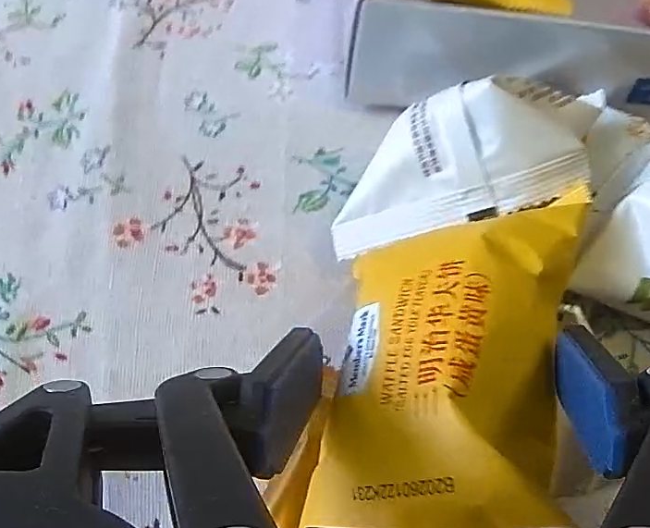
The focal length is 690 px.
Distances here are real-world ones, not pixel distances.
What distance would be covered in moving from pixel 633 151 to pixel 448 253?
0.301 feet

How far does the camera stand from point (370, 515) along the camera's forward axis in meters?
0.122

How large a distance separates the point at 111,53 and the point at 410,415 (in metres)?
0.201

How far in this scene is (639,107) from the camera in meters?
0.248

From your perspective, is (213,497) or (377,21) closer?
(213,497)

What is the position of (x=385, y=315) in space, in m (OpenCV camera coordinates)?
(0.013, 0.011, 0.146)

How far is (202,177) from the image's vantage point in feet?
0.758

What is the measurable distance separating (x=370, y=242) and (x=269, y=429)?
0.321 feet

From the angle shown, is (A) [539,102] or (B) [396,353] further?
(A) [539,102]

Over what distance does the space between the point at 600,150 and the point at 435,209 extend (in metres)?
0.058

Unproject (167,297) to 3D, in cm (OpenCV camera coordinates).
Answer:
(-4.7, 1.1, 20.5)

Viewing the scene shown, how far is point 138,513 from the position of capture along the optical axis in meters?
0.168

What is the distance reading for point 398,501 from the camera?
12.1 cm

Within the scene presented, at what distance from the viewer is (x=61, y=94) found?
0.807 ft

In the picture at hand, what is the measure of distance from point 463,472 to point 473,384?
1.8 centimetres

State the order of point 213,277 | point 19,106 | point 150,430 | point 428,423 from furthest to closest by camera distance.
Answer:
point 19,106
point 213,277
point 428,423
point 150,430

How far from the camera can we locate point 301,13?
284 millimetres

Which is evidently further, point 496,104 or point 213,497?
point 496,104

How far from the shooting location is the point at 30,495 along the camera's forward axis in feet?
0.232

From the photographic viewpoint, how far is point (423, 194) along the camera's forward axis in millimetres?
191

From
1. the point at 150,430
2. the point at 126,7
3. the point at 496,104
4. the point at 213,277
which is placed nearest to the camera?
the point at 150,430

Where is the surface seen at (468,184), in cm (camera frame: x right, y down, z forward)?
(3.9, -2.2, 18.7)

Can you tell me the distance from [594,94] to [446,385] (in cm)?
16.0
